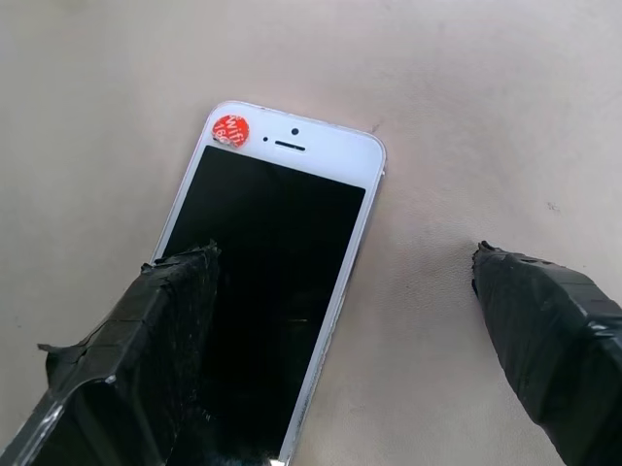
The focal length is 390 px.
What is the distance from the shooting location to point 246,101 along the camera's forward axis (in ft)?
0.407

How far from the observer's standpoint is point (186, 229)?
11.8 centimetres

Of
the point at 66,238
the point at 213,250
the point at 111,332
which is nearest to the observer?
the point at 111,332

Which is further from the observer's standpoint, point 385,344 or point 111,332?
point 385,344

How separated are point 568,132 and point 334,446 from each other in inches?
4.19

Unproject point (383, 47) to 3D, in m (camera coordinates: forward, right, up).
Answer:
(0.119, 0.024, 0.058)

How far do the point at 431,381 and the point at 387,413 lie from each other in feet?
0.046

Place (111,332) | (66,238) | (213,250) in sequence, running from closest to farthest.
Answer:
(111,332), (213,250), (66,238)

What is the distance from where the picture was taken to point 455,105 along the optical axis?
0.112 m

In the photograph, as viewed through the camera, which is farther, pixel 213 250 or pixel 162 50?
pixel 162 50

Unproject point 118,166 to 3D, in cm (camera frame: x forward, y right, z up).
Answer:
(12.8, -6.4, 2.2)

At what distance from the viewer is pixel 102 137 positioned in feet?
0.431

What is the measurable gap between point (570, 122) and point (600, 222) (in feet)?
0.095

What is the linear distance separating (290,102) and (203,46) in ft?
0.127

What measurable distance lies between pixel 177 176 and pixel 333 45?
0.066 m

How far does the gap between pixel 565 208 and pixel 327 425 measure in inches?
3.40

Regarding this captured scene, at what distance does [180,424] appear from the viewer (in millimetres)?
70

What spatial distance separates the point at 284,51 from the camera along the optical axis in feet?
0.409

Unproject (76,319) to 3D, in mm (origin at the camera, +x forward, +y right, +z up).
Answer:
(121, -74, -28)

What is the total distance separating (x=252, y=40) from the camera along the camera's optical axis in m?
0.127

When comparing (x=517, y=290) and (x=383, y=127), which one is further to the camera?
(x=383, y=127)

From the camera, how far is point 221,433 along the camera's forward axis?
0.100 metres

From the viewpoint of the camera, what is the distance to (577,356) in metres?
0.061
